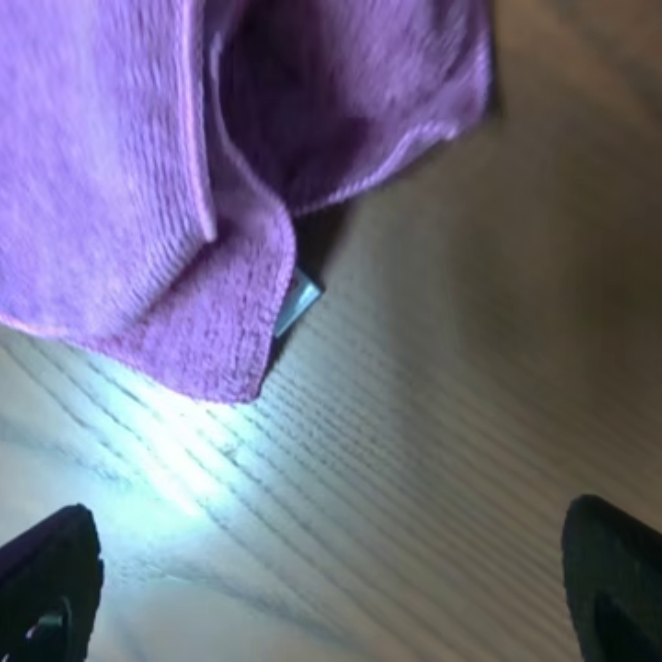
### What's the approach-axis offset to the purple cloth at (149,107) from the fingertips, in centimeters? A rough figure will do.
8

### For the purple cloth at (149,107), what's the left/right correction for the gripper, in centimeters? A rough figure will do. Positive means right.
-4

